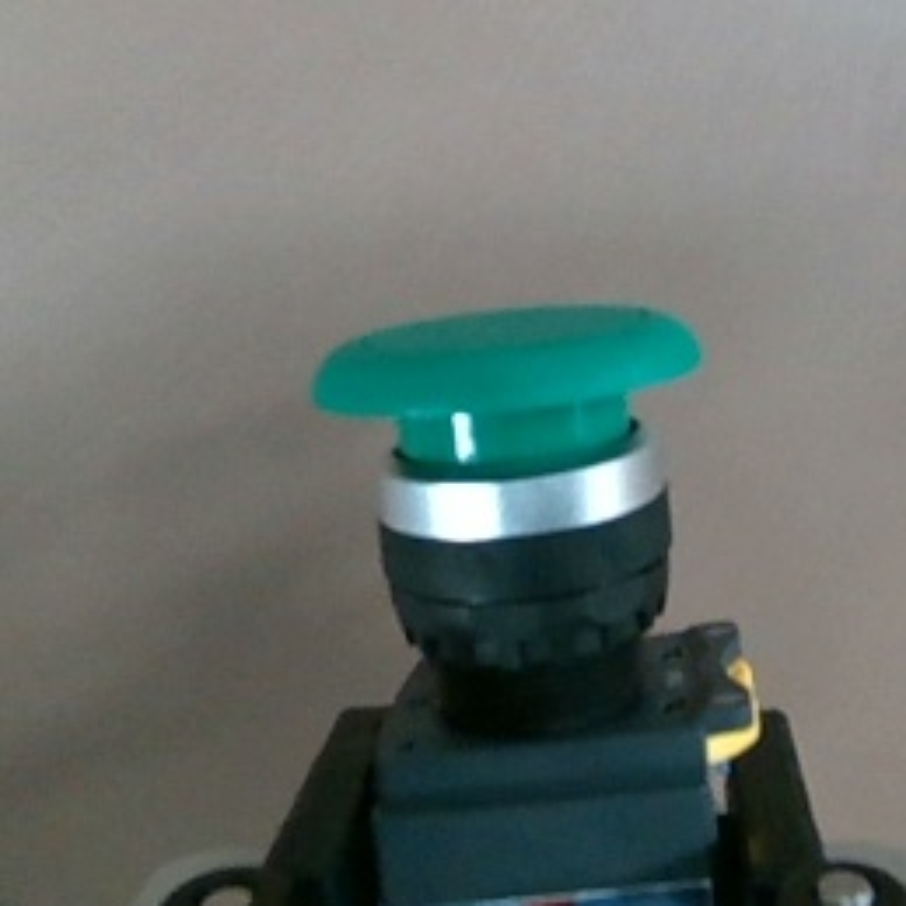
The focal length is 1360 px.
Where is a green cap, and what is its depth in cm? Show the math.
Location: (508, 393)
Opposite edges: (342, 412), (686, 374)
Size in the image = sqrt((686 - 342)^2 + (412 - 374)^2) = 346 px
Physical size ≈ 3.3 cm
Distance from the camera = focal length * physical size / size in the image = 1360 * 3.3 / 346 = 13.0 cm
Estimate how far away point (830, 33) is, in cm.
27.3
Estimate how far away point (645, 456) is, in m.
0.13
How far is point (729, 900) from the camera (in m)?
0.13
